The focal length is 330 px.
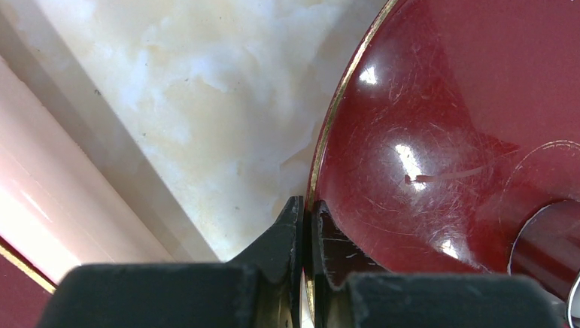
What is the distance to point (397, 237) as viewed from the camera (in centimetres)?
16.2

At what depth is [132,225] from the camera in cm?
12.4

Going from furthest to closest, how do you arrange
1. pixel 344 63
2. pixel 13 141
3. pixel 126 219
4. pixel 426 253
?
pixel 426 253, pixel 344 63, pixel 126 219, pixel 13 141

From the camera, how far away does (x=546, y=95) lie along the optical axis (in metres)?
0.159

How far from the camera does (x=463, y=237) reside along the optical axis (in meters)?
0.170

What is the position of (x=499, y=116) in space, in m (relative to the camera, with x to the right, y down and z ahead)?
(0.105, -0.024, 0.156)

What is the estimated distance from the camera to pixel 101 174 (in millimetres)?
124

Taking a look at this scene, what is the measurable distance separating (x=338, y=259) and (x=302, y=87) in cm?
8.6

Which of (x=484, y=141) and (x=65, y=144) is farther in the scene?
(x=484, y=141)

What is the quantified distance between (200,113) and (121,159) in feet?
0.121

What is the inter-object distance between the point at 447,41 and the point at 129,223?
6.05 inches

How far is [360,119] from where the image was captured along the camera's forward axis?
14.4 centimetres

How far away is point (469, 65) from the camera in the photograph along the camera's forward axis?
0.484ft

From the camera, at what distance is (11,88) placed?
10.4 cm

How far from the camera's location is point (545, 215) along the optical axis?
17.1cm

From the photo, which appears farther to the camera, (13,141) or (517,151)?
(517,151)

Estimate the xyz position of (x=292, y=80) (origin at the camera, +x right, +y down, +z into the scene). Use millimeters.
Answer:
(1, -36, 142)

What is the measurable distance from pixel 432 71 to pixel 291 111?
0.219 ft

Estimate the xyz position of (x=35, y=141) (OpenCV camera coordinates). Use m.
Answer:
(-0.080, -0.007, 0.106)

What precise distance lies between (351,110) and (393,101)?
20 mm

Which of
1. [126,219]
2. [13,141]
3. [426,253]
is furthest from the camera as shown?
[426,253]

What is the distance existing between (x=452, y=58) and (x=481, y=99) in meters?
0.026
